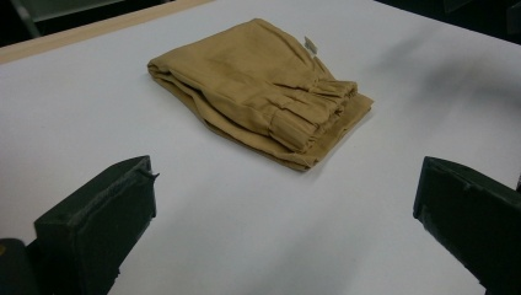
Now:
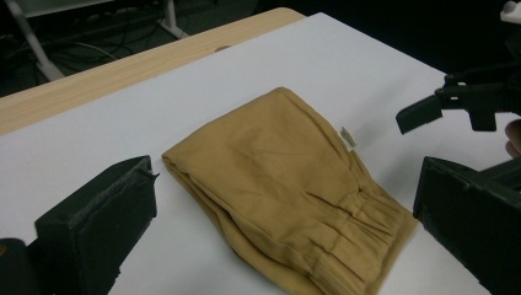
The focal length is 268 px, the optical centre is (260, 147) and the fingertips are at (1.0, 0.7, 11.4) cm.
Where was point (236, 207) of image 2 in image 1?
[206, 83]
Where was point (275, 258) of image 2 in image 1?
[242, 123]
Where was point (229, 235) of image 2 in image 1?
[201, 109]
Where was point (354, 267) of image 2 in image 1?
[305, 115]
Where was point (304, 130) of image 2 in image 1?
[272, 46]
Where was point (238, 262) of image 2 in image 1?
[209, 132]
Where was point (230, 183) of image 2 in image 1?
[203, 74]
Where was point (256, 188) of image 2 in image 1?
[226, 78]
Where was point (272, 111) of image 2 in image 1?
[245, 34]
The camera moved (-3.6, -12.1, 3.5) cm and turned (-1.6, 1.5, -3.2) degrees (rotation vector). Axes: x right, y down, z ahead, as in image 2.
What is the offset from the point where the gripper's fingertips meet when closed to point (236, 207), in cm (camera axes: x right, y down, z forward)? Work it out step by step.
In image 1: (206, 83)
Lens distortion: small
Corrected for the turn = (206, 83) rotated by (1.6, -1.5, 3.2) degrees = (202, 72)
Shift in y = 72 - 207 = -135 px
Pixels from centre = 72 - 147 = -75 px
Depth = (focal length × move down - pixels from centre × move ahead) / shift = (268 × (-12.1) - (-75) × 3.5) / (-135) = (-3242.8 - (-262.5)) / (-135) = -2980.3 / (-135) = 22.1 cm
Right of the camera = (x - centre x) × depth / focal length = (236 - 260) × 22.1 / 268 = -2.0 cm
Down from the camera = (y - centre y) × depth / focal length = (207 - 147) × 22.1 / 268 = 4.9 cm
From the fingertips = (right, down, depth) - fingertips = (-2.0, 4.9, 22.1) - (1.0, 0.7, 11.4) = (-3.0, 4.2, 10.7) cm
Is that point where the fingertips would close? no
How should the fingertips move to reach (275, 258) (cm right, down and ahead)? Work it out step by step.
In image 1: (242, 123)
Lens distortion: small
Corrected for the turn = (242, 123) rotated by (1.6, -1.5, 3.2) degrees = (236, 114)
Shift in y = 114 - 258 = -144 px
Pixels from centre = 114 - 147 = -33 px
Depth = (focal length × move down - pixels from centre × move ahead) / shift = (268 × (-12.1) - (-33) × 3.5) / (-144) = (-3242.8 - (-115.5)) / (-144) = -3127.3 / (-144) = 21.7 cm
Right of the camera = (x - centre x) × depth / focal length = (275 - 260) × 21.7 / 268 = 1.2 cm
Down from the camera = (y - centre y) × depth / focal length = (258 - 147) × 21.7 / 268 = 9.0 cm
From the fingertips = (right, down, depth) - fingertips = (1.2, 9.0, 21.7) - (1.0, 0.7, 11.4) = (0.2, 8.3, 10.3) cm
Is that point where the fingertips would close? no
